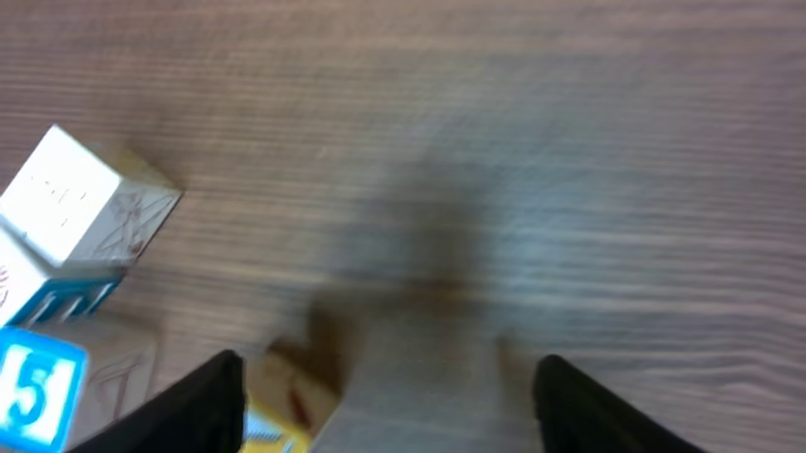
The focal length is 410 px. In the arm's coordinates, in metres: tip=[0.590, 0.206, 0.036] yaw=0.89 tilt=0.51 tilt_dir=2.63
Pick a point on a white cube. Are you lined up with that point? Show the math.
White cube: pixel (88, 201)
Where the gripper would land: (410, 341)
Gap right in the image ≈ -0.091 m
Gap up in the image ≈ 0.043 m
Image right, in the arm's axes = (cos(yaw), sin(yaw)) = (cos(0.89), sin(0.89)) = (0.629, 0.777)
Image up, in the arm's axes = (-sin(yaw), cos(yaw)) = (-0.777, 0.629)
Move = gap right × image right + gap up × image up = -0.091 × (0.629, 0.777) + 0.043 × (-0.777, 0.629) = (-0.091, -0.044) m
New position = tip + move = (0.590, 0.206) + (-0.091, -0.044) = (0.499, 0.162) m
Distance to move = √((-0.091)² + (-0.044)²) = 0.101 m
Lined up (within 0.02 m)? 0.101 ≥ 0.02, so no
